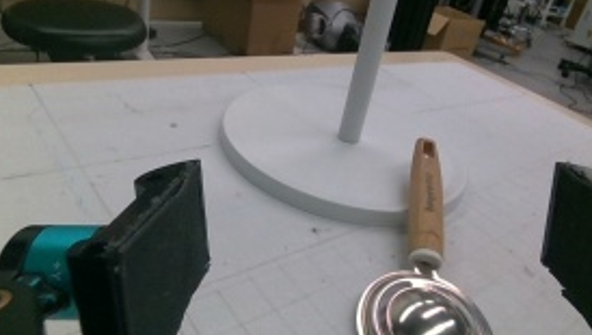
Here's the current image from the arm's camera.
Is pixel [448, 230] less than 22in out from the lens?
Yes
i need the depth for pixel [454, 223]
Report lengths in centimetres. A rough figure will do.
34cm, roughly.
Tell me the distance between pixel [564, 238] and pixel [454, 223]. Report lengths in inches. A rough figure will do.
roughly 10in
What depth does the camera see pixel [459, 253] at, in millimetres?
About 305mm.
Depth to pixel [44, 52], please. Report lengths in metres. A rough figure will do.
Maybe 1.11m.
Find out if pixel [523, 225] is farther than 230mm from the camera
Yes
